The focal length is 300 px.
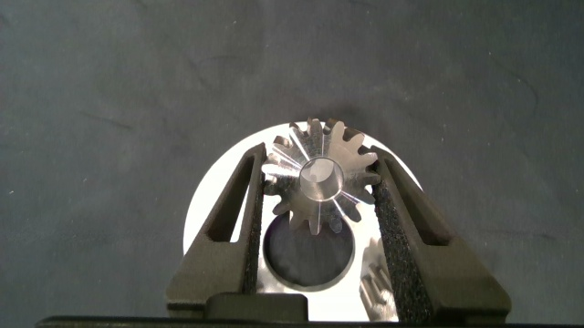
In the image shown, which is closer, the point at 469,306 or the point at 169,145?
the point at 469,306

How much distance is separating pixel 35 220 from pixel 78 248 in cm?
2.9

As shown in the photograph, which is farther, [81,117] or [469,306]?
[81,117]

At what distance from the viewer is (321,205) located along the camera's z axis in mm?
106

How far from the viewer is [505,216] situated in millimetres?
169

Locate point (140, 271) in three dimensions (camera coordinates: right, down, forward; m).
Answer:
(-0.089, 0.064, 0.172)

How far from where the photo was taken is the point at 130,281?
17.3cm

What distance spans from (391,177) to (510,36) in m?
0.127

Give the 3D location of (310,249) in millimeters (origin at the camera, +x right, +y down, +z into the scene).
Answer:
(11, 49, 169)

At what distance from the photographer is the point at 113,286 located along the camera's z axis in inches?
6.82

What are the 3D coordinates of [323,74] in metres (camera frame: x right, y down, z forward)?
(0.017, -0.049, 0.161)

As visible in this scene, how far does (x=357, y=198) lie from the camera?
10.6 cm

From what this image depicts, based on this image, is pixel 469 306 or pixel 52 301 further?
pixel 52 301

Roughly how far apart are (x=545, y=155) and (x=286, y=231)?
0.499 feet

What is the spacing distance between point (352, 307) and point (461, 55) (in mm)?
153

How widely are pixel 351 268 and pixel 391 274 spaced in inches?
2.94

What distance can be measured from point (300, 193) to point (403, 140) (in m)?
0.086

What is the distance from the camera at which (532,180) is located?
16.7 centimetres

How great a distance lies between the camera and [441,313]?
0.210 ft

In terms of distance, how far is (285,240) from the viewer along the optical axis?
0.552 feet

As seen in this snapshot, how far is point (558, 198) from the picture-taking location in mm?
167
